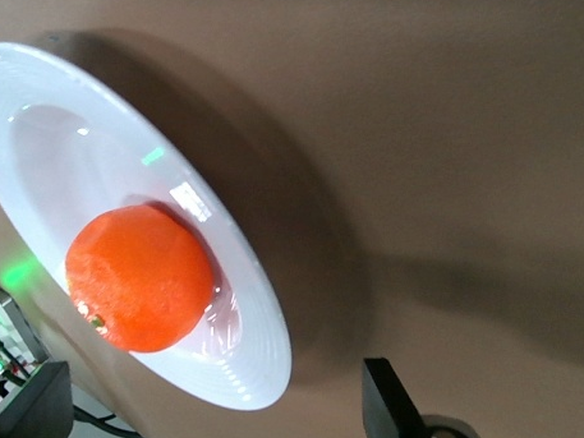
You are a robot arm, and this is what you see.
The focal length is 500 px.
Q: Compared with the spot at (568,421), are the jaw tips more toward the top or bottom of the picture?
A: The jaw tips are nearer the top of the picture than the spot at (568,421).
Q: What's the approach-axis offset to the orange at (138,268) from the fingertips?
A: Counting only the direction the gripper points, the orange at (138,268) is ahead of the jaw tips by 5.8 centimeters.
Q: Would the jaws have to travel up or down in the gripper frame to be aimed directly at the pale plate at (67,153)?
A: In gripper coordinates, the vertical direction toward the pale plate at (67,153) is up.
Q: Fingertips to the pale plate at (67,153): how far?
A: Measured from the fingertips, the pale plate at (67,153) is 15.2 centimeters away.
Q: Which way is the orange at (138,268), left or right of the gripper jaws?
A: Relative to the end effector, the orange at (138,268) falls on the left.
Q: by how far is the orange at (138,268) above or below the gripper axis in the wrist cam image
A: In the gripper frame, the vertical correction needed to align with the orange at (138,268) is 1.7 centimeters up.
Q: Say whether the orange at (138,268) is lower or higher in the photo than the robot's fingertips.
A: In the photo, the orange at (138,268) appears higher than the robot's fingertips.
